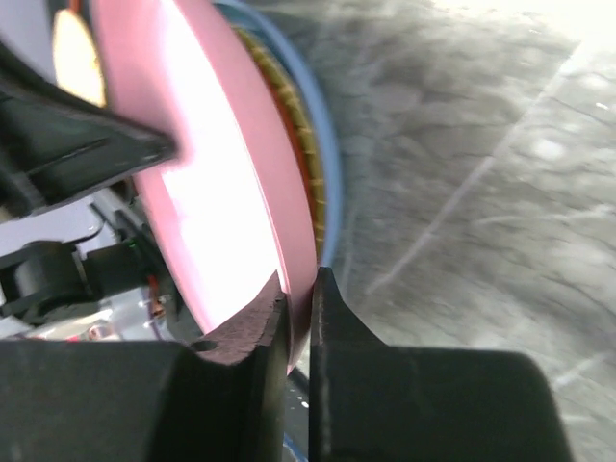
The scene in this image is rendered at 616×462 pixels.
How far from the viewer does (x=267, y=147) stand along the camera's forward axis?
10.2 cm

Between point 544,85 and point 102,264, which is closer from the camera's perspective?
point 544,85

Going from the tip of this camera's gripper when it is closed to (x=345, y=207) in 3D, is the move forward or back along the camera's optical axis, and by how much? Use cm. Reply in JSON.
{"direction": "forward", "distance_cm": 5.7}

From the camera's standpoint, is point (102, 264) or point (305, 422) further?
point (102, 264)

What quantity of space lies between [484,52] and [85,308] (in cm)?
46.1

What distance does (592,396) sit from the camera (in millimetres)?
136

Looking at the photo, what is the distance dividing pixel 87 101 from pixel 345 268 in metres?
0.183

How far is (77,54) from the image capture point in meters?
0.460

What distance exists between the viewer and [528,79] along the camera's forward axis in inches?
4.97

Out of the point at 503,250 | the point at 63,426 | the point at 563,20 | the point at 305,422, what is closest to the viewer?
the point at 63,426

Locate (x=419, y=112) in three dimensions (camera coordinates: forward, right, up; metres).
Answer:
(0.159, 0.044, 0.049)

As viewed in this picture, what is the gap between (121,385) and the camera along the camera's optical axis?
3.2 centimetres

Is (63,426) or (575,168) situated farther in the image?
(575,168)

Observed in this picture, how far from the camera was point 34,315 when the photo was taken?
390 mm

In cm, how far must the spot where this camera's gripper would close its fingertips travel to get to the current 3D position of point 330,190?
4.9

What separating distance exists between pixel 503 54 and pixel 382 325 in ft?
0.462

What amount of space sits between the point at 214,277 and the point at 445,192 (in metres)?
0.144

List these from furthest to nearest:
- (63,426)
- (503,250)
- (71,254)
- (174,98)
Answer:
1. (71,254)
2. (174,98)
3. (503,250)
4. (63,426)

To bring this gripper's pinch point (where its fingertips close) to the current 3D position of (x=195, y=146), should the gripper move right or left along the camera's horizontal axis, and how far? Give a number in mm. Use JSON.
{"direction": "left", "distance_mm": 63}

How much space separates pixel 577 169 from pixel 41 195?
26.0 centimetres

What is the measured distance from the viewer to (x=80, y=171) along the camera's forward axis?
0.223 m

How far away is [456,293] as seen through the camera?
16.8cm

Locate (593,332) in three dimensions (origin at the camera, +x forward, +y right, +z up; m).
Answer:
(0.131, 0.097, -0.036)

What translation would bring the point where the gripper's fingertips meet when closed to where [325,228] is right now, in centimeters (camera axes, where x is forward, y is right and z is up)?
(3.0, 1.0, 1.9)

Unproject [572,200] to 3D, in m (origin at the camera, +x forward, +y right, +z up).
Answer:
(0.126, 0.086, 0.010)

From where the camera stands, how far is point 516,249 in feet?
0.472

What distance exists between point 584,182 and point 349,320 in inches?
3.67
